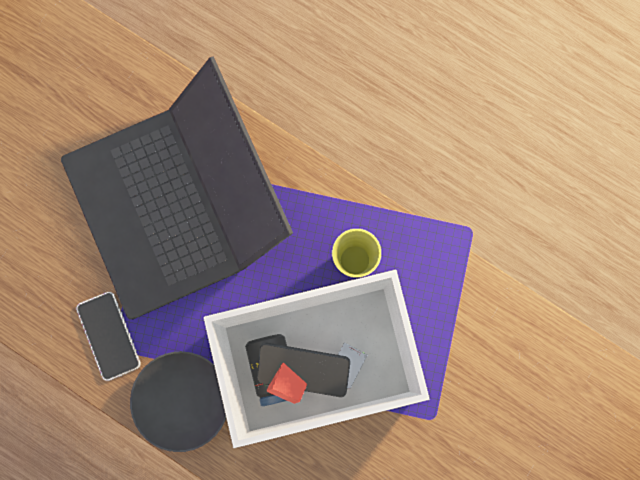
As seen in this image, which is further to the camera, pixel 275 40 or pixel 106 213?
pixel 275 40

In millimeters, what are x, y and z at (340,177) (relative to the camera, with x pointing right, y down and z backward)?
(36, -110, -1738)

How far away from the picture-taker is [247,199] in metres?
1.61

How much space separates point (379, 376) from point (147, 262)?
0.45m

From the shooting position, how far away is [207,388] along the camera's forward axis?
1.69 meters

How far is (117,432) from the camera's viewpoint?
2362 mm

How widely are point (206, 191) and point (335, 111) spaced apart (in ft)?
2.68

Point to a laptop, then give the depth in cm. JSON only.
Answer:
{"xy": [177, 198], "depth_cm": 172.2}

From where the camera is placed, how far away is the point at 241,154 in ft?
5.22

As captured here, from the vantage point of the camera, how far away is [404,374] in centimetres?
168.8

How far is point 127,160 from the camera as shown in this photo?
1.73m

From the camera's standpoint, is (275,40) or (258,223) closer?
(258,223)

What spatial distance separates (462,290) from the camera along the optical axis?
5.610 ft

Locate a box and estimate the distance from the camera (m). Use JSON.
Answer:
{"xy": [287, 385], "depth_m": 1.587}

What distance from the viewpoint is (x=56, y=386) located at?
7.802 feet

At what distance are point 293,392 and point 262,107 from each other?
1058 millimetres

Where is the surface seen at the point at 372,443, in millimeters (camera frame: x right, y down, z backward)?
(90, 347, -1676)

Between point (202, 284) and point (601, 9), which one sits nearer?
point (202, 284)

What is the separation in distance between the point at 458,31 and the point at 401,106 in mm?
244
